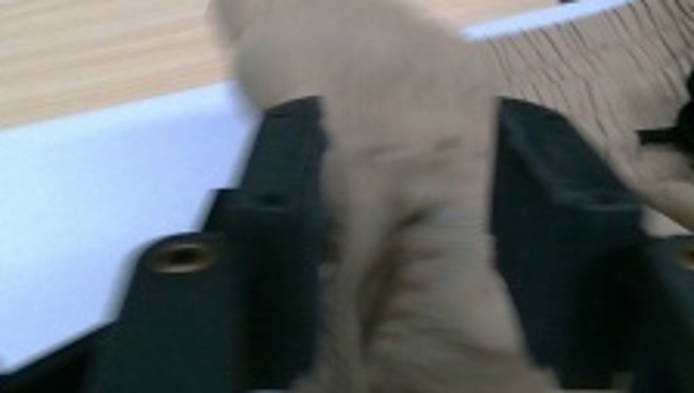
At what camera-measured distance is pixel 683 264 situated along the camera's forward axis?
0.234ft

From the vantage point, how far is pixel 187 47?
0.281m

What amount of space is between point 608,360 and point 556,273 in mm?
13

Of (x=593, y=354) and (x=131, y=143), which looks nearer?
(x=593, y=354)

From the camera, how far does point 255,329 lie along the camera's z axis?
0.268ft

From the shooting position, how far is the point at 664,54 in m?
0.247

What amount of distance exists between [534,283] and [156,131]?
0.587 ft

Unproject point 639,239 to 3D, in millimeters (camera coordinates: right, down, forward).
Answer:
(34, 5, 77)

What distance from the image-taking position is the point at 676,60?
0.244 metres

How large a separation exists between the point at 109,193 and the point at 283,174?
0.153 m

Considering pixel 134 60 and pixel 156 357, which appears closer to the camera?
pixel 156 357

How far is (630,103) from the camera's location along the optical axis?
238mm

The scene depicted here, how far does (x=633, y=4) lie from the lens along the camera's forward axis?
0.853 ft

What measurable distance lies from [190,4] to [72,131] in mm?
93

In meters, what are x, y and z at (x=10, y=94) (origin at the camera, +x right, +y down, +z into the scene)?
(-0.132, -0.041, 0.265)

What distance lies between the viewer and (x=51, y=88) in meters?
0.267

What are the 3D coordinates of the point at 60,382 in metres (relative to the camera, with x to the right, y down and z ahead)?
(-0.028, 0.018, 0.069)

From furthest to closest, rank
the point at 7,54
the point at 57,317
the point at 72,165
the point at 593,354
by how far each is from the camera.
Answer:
the point at 7,54
the point at 72,165
the point at 57,317
the point at 593,354

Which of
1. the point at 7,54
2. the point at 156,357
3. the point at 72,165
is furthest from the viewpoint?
the point at 7,54

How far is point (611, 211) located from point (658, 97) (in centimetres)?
18.6

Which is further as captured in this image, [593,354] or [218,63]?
[218,63]

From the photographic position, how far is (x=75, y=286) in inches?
8.03
